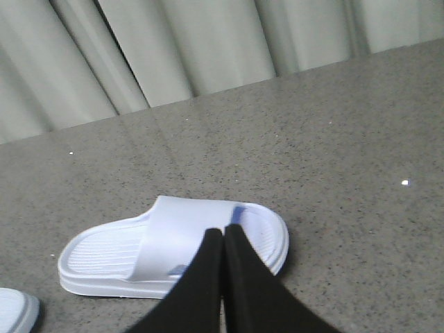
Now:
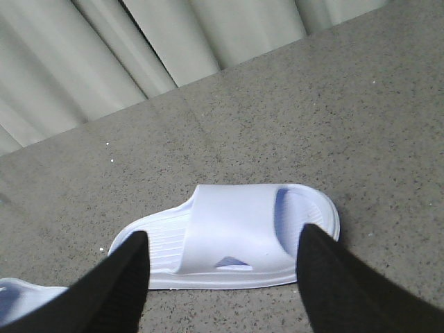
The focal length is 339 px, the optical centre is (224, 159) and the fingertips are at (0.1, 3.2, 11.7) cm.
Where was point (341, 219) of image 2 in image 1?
[290, 239]
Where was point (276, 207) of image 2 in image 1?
[232, 221]
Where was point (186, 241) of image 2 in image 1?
[141, 249]
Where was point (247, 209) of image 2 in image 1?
[204, 221]
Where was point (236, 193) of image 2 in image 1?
[195, 206]
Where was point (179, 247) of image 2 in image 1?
[133, 256]
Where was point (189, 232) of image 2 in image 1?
[144, 240]
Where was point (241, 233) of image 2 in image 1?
[196, 243]
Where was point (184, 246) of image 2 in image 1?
[138, 255]
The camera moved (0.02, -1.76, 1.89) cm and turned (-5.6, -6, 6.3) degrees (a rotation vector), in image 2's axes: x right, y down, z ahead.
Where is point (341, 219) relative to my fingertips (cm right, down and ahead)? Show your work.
Same point in image 1: (290, 239)
Lens distortion: small
Without the rotation = (290, 239) rotated by (5.6, 6, -6.3) degrees = (333, 197)
Parallax in y = 197 - 219 = -22 px
Pixels from centre = 197 - 159 = 38 px
Depth = (focal length * move down - pixels from centre * move ahead) / parallax = (339 * (-1.76) - 38 * 1.89) / (-22) = (-596.64 - 71.82) / (-22) = -668.46 / (-22) = 30.4 cm
Right of the camera = (x - centre x) * depth / focal length = (341 - 224) * 30.4 / 339 = 10.5 cm
Down from the camera = (y - centre y) * depth / focal length = (219 - 159) * 30.4 / 339 = 5.4 cm
From the fingertips = (right, down, depth) - fingertips = (10.5, 5.4, 30.4) - (0.1, 3.2, 11.7) = (10.4, 2.2, 18.7) cm
Between the fingers? no
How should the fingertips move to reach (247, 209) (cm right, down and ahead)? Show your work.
Same point in image 1: (204, 221)
Lens distortion: small
Without the rotation = (204, 221) rotated by (5.6, 6, -6.3) degrees = (245, 187)
Parallax in y = 187 - 209 = -22 px
Pixels from centre = 187 - 159 = 28 px
Depth = (focal length * move down - pixels from centre * move ahead) / parallax = (339 * (-1.76) - 28 * 1.89) / (-22) = (-596.64 - 52.92) / (-22) = -649.56 / (-22) = 29.5 cm
Right of the camera = (x - centre x) * depth / focal length = (247 - 224) * 29.5 / 339 = 2.0 cm
Down from the camera = (y - centre y) * depth / focal length = (209 - 159) * 29.5 / 339 = 4.4 cm
From the fingertips = (right, down, depth) - fingertips = (2.0, 4.4, 29.5) - (0.1, 3.2, 11.7) = (1.9, 1.2, 17.8) cm
Between the fingers? no
